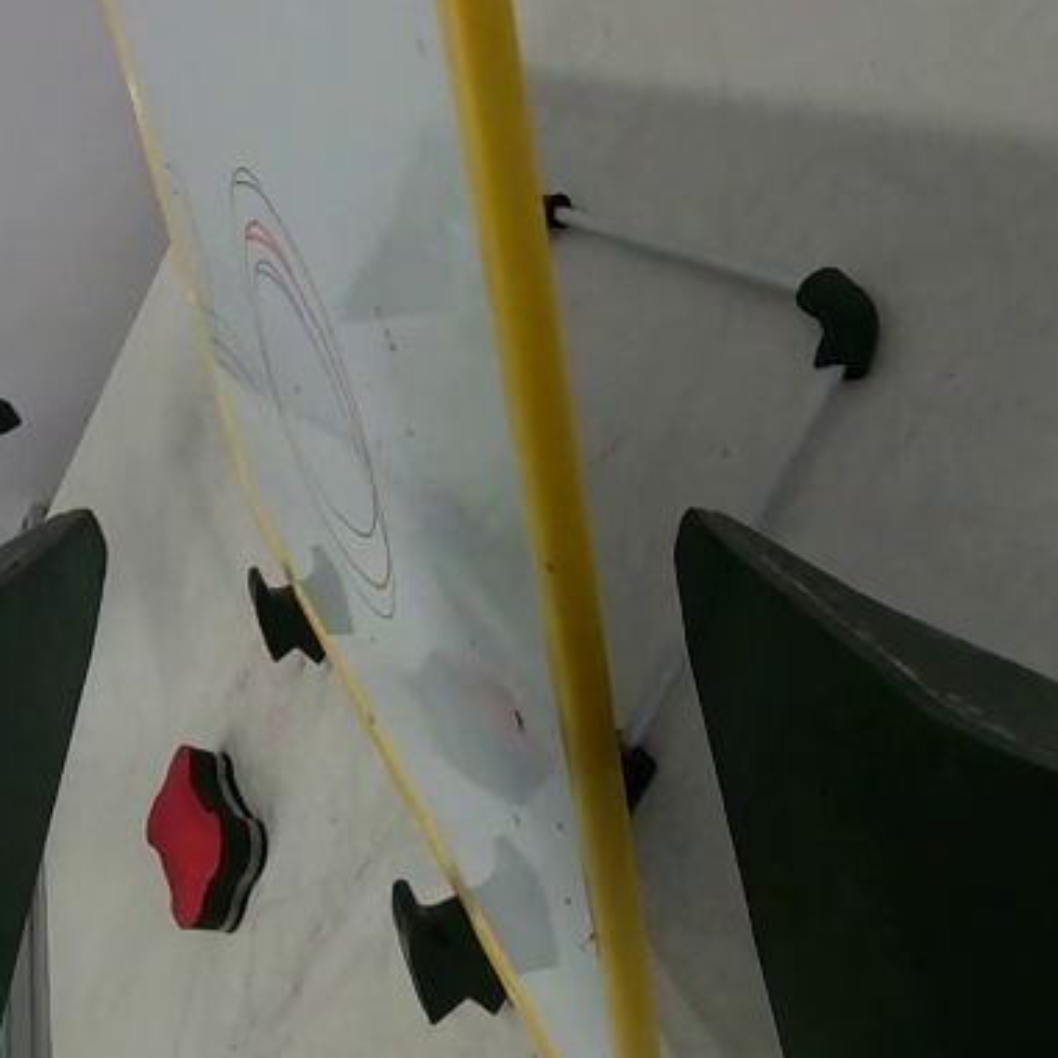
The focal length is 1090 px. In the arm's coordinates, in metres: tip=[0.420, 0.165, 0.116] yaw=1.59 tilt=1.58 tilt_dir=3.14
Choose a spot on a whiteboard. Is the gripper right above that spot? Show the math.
Whiteboard: pixel (277, 20)
Spot straight below the gripper: (446, 560)
Error right in the picture: about 0.028 m, ignoring height (the point only appears left of the landing spot because of the viewpoint)
Error up in the picture: about 0.058 m
Picture right, in the arm's axes = (cos(yaw), sin(yaw)) = (cos(1.59), sin(1.59)) = (-0.019, 1.000)
Picture up, in the arm's axes = (-sin(yaw), cos(yaw)) = (-1.000, -0.019)
Move = error right * picture right + error up * picture up = 0.028 * (-0.019, 1.000) + 0.058 * (-1.000, -0.019) = (-0.059, 0.027) m
New position = tip + move = (0.420, 0.165) + (-0.059, 0.027) = (0.361, 0.192) m
Distance to move = sqrt((-0.059)^2 + 0.027^2) = 0.065 m
Lined up (within 0.02 m)? 0.065 >= 0.02, so no
